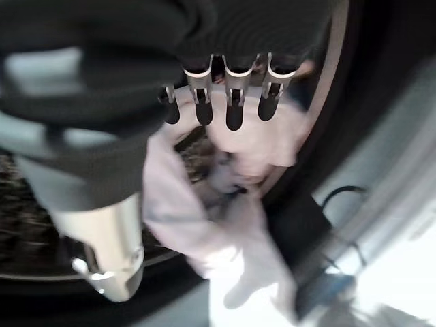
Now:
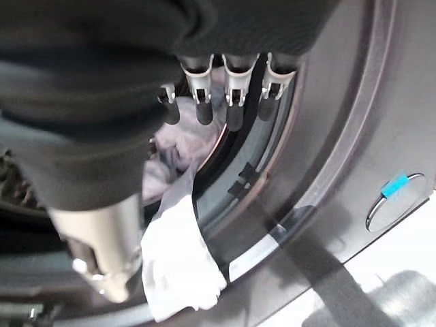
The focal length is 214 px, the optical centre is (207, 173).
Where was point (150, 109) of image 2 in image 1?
on the gripper
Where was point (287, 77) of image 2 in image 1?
on the gripper
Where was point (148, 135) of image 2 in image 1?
on the gripper
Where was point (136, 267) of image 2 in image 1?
on the gripper
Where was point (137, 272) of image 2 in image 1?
on the gripper
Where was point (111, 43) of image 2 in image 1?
on the gripper
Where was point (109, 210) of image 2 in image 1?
on the gripper
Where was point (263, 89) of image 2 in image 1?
on the gripper
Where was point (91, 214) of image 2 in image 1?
on the gripper
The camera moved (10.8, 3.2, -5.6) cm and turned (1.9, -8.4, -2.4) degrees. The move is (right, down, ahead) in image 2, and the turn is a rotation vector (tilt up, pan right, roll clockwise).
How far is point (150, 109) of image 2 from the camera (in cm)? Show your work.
In image 1: it moves with the camera, so can't triangulate
Depth by eye ~ 6.1 cm
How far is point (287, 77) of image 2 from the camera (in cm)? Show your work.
In image 1: it moves with the camera, so can't triangulate
Depth by eye ~ 12.5 cm
